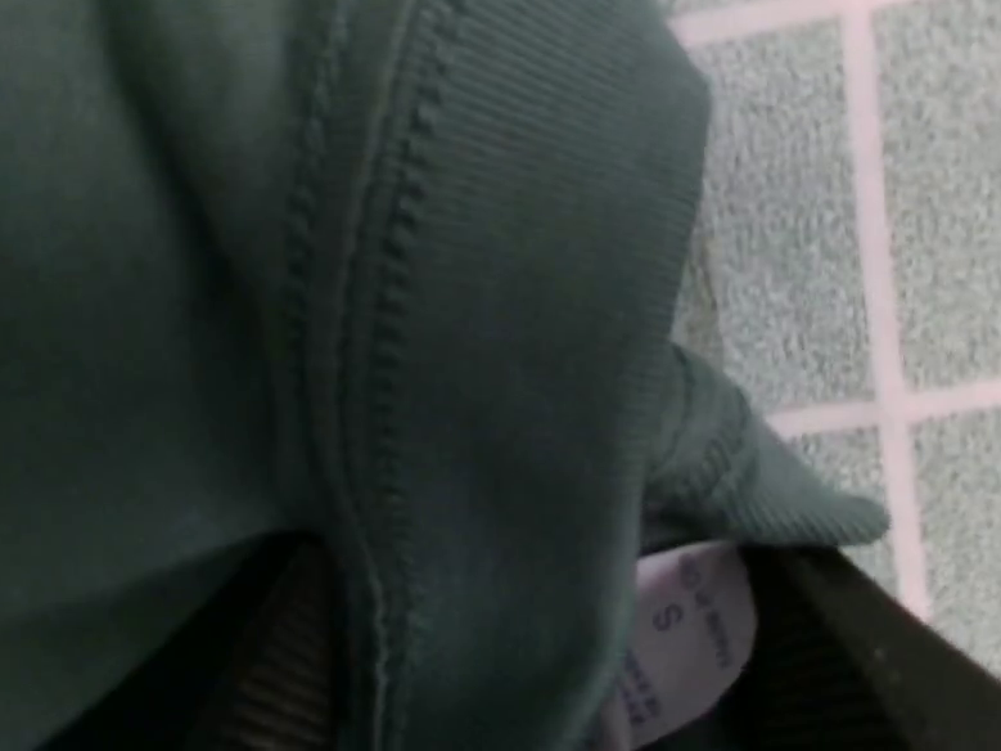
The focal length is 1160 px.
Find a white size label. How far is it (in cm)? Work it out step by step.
Pixel: (685, 623)
Opposite edges: (633, 639), (745, 665)
Apparent size = √((745 - 633)² + (665 - 639)²) = 115 px
Real size ≈ 1.1 cm
Distance = focal length × real size / apparent size = 1160 × 1.1 / 115 = 11.1 cm
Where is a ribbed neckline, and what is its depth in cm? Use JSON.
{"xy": [537, 148], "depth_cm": 11.2}
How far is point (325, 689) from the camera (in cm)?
11.4
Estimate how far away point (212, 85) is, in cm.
11.7
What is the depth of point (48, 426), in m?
0.130
